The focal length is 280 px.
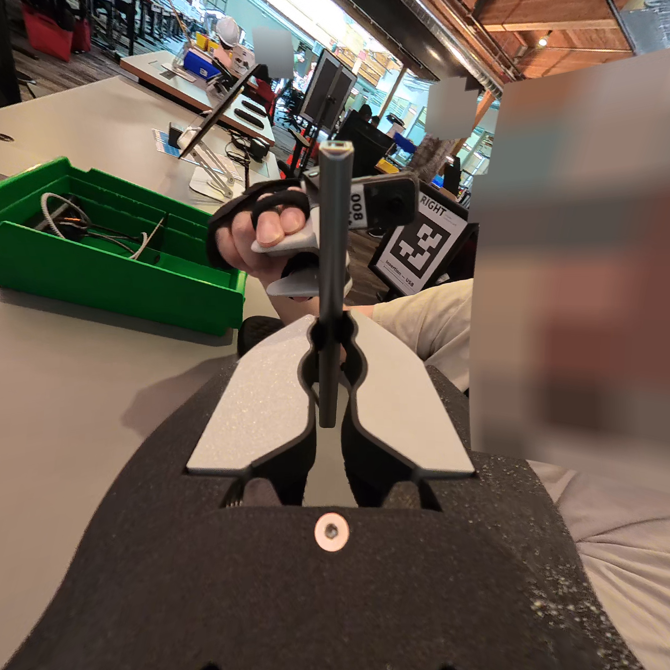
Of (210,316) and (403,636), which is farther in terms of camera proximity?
(210,316)

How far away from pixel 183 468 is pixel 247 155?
1628mm

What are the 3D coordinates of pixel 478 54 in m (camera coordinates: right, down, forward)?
(2.376, -4.645, 4.663)

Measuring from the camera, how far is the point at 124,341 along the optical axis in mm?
369

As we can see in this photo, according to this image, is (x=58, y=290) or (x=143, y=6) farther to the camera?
(x=143, y=6)

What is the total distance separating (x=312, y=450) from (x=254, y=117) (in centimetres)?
225.5

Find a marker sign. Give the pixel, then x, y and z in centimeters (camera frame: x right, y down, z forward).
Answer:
[420,246], at (25.8, -26.5, 84.7)

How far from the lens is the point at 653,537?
0.23 m

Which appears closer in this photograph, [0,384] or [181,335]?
[0,384]

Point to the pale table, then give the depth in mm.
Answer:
(72, 380), 308 mm

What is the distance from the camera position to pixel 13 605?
19.4 cm

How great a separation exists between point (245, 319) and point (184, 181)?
651mm

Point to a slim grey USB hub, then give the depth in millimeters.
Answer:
(332, 232), 97 millimeters

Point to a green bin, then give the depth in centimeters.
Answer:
(119, 286), 35.9 centimeters

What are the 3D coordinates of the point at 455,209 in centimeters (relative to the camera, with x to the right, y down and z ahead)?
(32.3, -33.8, 75.4)

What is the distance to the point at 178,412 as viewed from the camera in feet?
0.25

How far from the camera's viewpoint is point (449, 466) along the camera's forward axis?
64 mm

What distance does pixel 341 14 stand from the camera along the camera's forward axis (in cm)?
480.0

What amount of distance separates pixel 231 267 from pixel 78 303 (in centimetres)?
27.7

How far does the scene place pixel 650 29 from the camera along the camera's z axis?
2175 mm

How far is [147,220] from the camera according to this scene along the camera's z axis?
49.3 cm
